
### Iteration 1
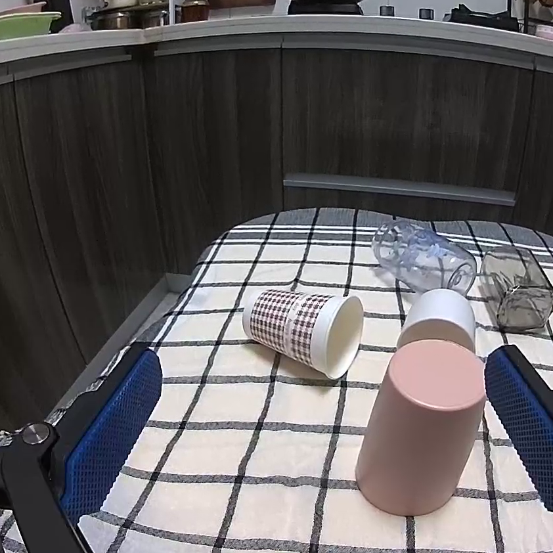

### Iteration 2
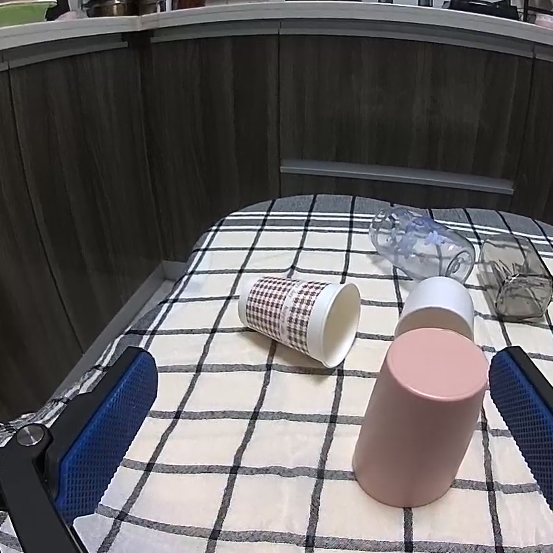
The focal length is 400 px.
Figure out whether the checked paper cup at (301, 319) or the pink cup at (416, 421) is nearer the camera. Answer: pink cup
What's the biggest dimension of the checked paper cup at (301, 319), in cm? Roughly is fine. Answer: 10
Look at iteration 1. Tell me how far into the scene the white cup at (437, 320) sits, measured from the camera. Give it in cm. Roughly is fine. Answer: 31
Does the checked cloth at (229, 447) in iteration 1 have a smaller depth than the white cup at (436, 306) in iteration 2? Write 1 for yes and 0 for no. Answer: 1
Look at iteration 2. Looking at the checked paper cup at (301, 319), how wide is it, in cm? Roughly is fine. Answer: 6
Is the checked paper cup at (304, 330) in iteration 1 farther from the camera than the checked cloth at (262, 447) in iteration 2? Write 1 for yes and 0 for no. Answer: 1
